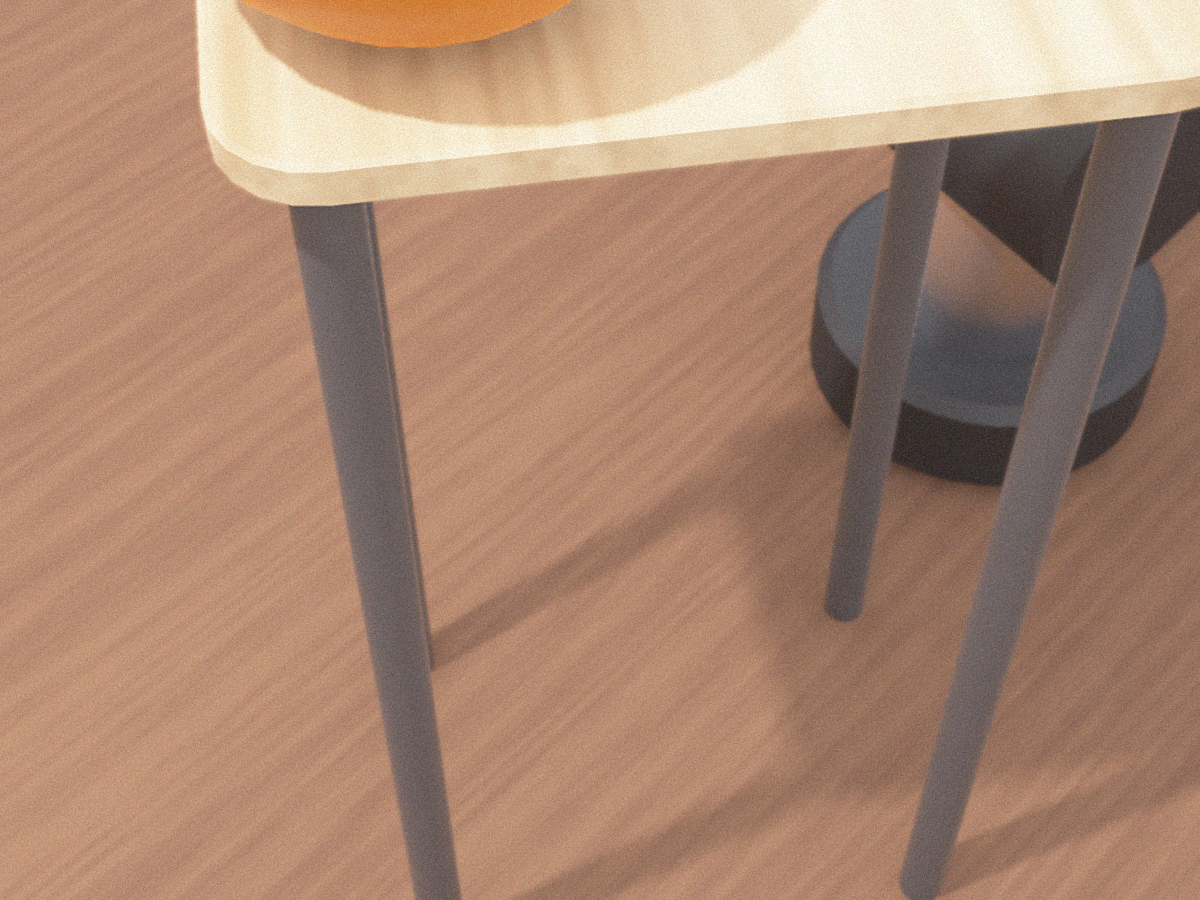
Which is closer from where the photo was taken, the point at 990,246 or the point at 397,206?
the point at 990,246

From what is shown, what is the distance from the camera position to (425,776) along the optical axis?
0.388 metres

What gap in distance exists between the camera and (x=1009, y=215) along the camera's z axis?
0.470 meters

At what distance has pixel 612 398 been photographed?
57.5cm

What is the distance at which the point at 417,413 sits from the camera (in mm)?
572

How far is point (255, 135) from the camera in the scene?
0.253 m

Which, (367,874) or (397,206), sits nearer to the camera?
(367,874)

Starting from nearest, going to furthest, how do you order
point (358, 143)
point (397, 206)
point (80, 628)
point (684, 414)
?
1. point (358, 143)
2. point (80, 628)
3. point (684, 414)
4. point (397, 206)

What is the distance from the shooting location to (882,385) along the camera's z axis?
44.7cm

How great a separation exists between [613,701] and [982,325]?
145 mm

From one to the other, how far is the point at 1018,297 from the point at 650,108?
11.12 inches

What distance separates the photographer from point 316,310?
27.9 centimetres

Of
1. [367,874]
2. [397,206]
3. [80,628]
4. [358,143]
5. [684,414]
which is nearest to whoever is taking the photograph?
[358,143]

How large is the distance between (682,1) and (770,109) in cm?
2.5

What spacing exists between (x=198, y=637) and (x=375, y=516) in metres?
0.222

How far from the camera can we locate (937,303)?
53.2 cm

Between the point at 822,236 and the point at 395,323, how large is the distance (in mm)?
140

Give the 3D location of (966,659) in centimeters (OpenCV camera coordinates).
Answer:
(7.5, 4.3, 39.1)

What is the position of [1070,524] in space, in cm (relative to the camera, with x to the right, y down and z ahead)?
(13.4, 2.1, 54.6)

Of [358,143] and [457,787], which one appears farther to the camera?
[457,787]

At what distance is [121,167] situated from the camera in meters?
0.638

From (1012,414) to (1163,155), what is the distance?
0.252 meters

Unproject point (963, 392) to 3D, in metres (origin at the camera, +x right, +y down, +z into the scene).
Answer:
(0.101, -0.016, 0.531)
